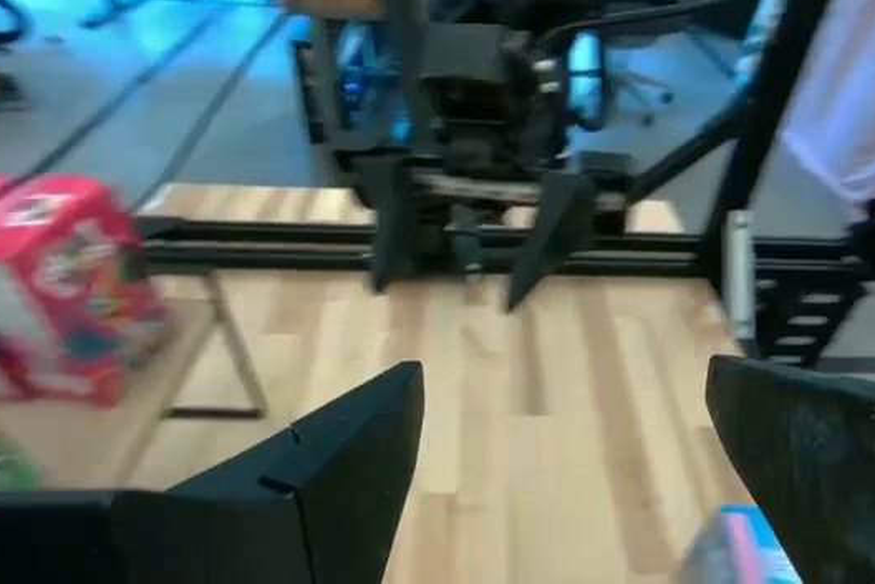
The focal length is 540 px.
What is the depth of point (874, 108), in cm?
265.0
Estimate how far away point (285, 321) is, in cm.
60.8
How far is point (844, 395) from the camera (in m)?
0.073
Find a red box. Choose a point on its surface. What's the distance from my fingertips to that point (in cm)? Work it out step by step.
Where the fingertips would meet: pixel (563, 384), depth: about 11.0 cm
Red box: pixel (72, 312), depth: about 29.4 cm
Forward = object depth - fingertip depth = 29.4 - 11.0 = 18.4 cm
Right of the fingertips: about -25.5 cm
Down from the fingertips: about -0.7 cm
Straight-line distance = sqrt(forward^2 + right^2 + down^2) = sqrt(18.4^2 + (-25.5)^2 + (-0.7)^2) = 31.5 cm
